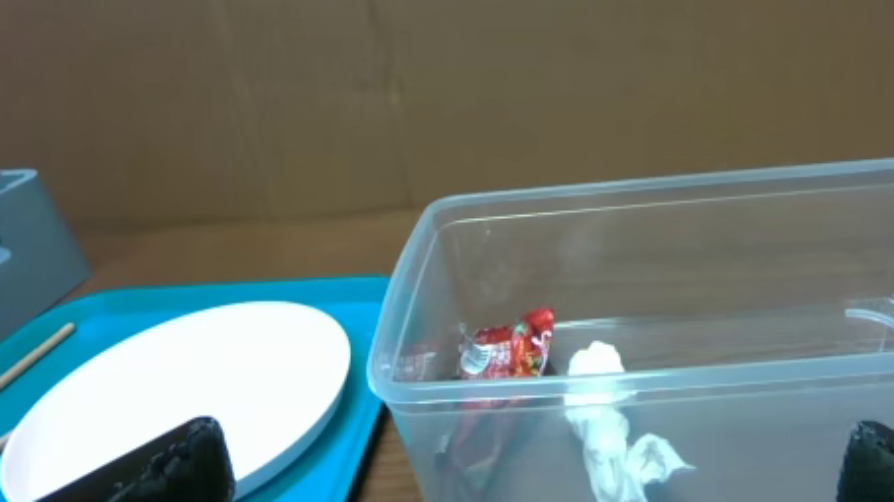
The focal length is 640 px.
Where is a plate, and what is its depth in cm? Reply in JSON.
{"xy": [243, 363], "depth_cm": 42.5}
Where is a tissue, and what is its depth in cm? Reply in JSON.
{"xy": [627, 467], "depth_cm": 27.9}
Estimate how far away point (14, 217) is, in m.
0.51
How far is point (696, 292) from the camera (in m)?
0.43
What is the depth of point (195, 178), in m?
0.64
